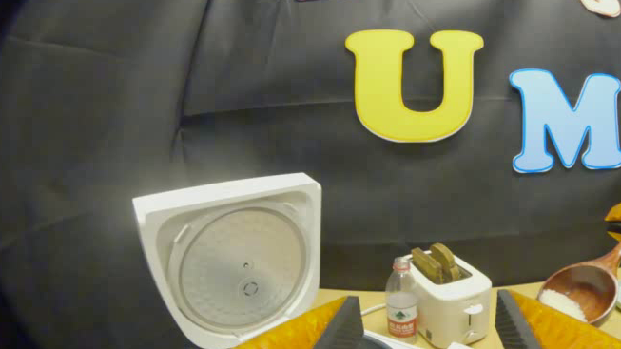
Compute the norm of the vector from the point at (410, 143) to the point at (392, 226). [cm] I'd say 25.9 centimetres.
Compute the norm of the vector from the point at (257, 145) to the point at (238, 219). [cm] I'd say 51.3 centimetres.
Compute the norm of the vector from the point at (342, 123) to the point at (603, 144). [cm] I'd say 75.9 centimetres.
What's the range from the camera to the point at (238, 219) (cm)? The depth is 34.4 centimetres.
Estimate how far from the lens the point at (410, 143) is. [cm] Maybe 73.1 centimetres.
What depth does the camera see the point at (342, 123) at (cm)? 77.0 centimetres, roughly.
